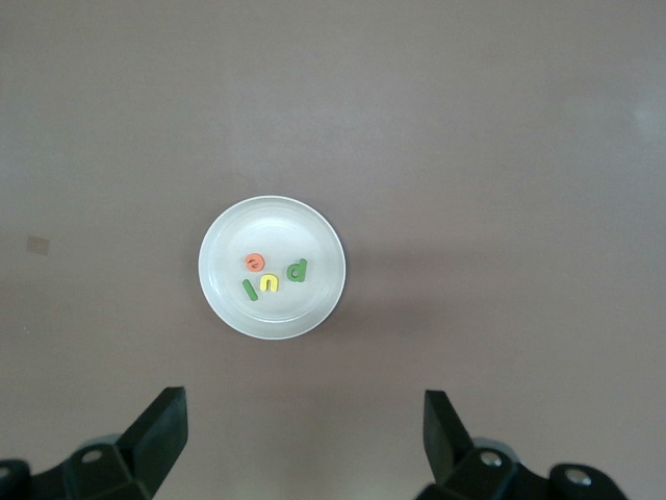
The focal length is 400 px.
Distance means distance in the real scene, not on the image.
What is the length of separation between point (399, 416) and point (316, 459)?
0.145 m

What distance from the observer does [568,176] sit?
0.549 meters

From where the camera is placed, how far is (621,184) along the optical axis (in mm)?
551

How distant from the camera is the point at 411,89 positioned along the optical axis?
1.737ft

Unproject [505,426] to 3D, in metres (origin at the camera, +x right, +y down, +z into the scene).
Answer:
(0.258, 0.266, 0.607)

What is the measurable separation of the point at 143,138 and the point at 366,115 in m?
0.302

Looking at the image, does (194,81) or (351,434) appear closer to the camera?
(194,81)

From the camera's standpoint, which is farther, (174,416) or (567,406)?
(567,406)

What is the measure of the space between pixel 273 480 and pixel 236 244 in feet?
1.229

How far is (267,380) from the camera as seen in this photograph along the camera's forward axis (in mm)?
595

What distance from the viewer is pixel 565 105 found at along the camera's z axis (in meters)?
0.533

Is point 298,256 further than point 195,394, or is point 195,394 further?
point 195,394

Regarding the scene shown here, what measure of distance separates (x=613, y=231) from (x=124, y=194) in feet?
2.242

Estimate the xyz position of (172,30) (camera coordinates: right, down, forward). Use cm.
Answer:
(-21.2, -28.6, 51.7)

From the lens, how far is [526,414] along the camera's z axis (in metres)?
0.604

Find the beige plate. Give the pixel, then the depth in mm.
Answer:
(312,233), 554 mm

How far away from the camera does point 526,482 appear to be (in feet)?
0.331

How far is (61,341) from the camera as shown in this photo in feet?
1.918
